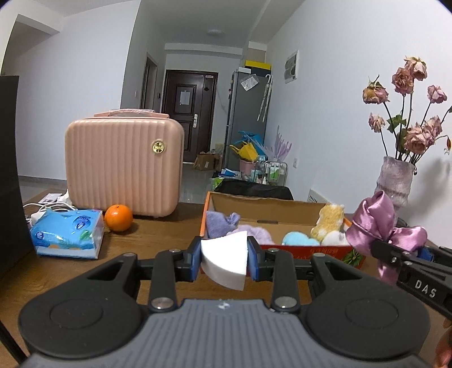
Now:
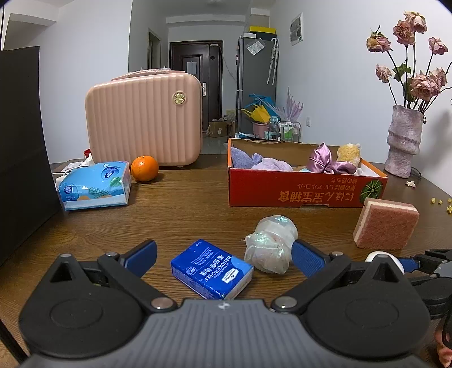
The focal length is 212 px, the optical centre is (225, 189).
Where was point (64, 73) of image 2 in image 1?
[60, 87]
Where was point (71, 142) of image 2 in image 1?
[57, 160]
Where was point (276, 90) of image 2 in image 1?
[266, 127]
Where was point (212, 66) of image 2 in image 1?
[205, 97]
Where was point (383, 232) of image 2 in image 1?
hidden
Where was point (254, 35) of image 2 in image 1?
[249, 70]
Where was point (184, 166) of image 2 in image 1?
[160, 218]
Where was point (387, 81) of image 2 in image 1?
[379, 130]
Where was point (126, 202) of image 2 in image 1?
[96, 256]
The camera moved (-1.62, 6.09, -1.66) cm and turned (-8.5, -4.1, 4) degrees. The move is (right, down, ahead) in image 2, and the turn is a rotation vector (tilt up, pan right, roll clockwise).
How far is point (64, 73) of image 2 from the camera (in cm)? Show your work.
Same point in image 1: (60, 87)
Lens distortion: too large to triangulate
Depth ≈ 200.9 cm
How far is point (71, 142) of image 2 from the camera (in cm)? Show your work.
Same point in image 1: (57, 160)
Lens distortion: too large to triangulate
Depth ≈ 250.0 cm
